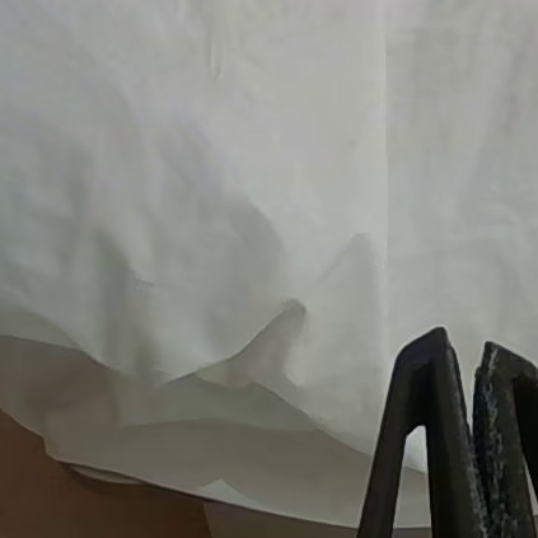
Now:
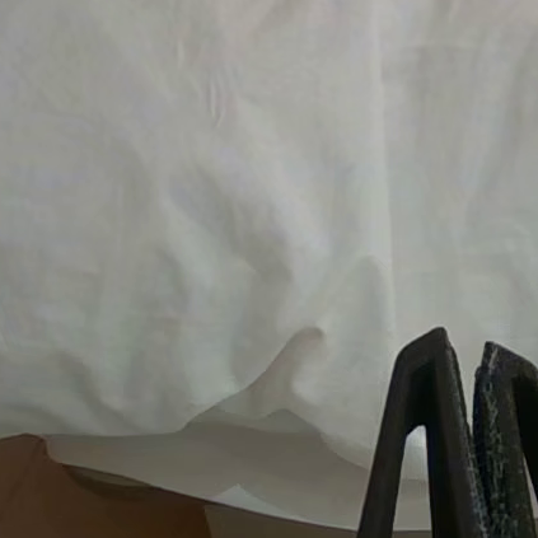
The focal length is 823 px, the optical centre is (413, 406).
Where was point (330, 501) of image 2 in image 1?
[328, 500]
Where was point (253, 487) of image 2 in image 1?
[251, 484]
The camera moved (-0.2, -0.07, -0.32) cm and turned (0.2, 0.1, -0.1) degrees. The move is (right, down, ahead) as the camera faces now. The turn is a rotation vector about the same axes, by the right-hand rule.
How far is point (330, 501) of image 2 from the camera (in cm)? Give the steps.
Match in image 1: (328, 500)
Lens distortion: small
Without the rotation = (328, 500) rotated by (-0.2, -0.1, 0.1) degrees = (326, 503)
Shift in x = 326 − 330 = -4 px, too small to triangulate
Depth ≈ 52.1 cm
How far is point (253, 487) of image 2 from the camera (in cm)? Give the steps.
Match in image 1: (251, 484)
Lens distortion: small
Without the rotation = (251, 484) rotated by (-0.2, -0.1, 0.1) degrees = (249, 487)
Shift in x = 249 − 253 = -4 px, too small to triangulate
Depth ≈ 53.4 cm
